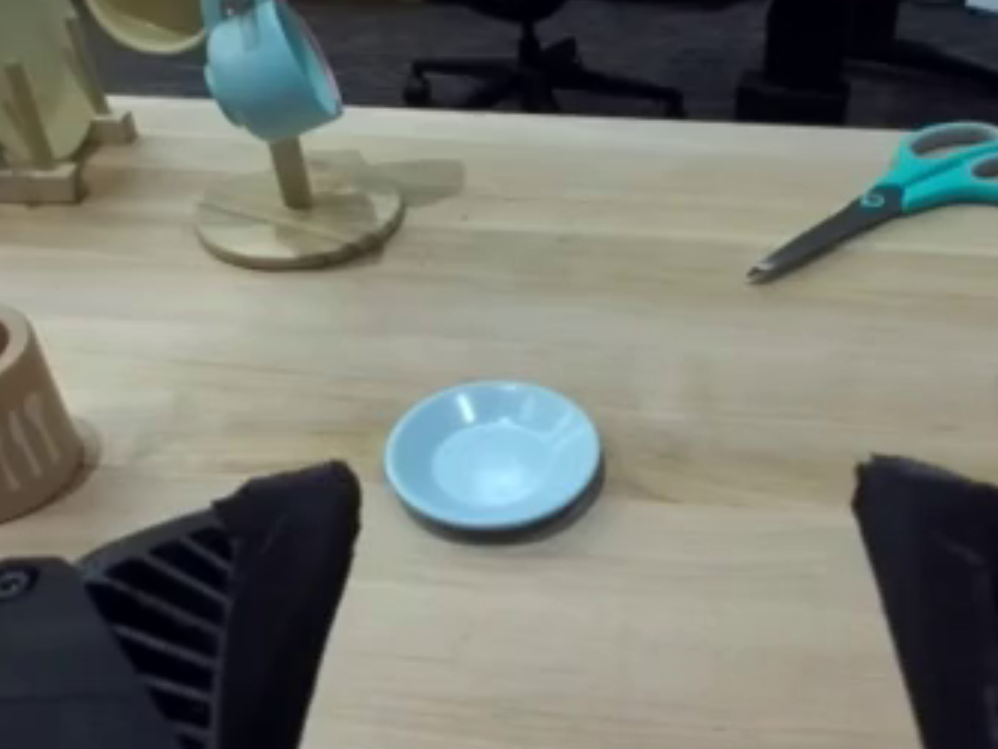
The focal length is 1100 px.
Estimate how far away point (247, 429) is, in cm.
42.9
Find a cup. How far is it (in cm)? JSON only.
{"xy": [271, 79], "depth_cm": 44.4}
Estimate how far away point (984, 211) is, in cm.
56.4
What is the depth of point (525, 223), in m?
0.552
